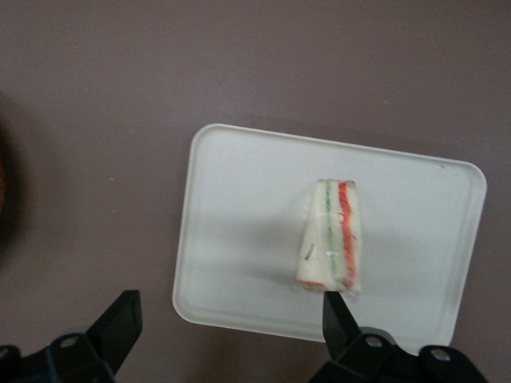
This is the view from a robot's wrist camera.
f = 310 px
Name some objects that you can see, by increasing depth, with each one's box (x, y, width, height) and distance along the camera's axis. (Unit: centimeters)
wrapped sandwich: [297, 180, 65, 114], 33.1 cm
white plastic tray: [173, 124, 313, 229], 40.4 cm

